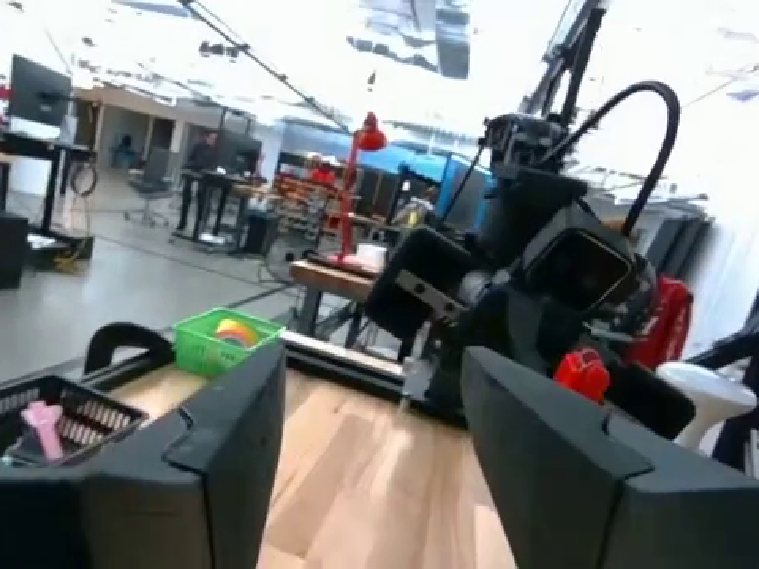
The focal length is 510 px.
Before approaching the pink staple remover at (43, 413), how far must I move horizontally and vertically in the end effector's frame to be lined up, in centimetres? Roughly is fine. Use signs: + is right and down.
(-25, 19)

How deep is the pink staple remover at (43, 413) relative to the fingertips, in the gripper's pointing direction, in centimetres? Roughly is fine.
27

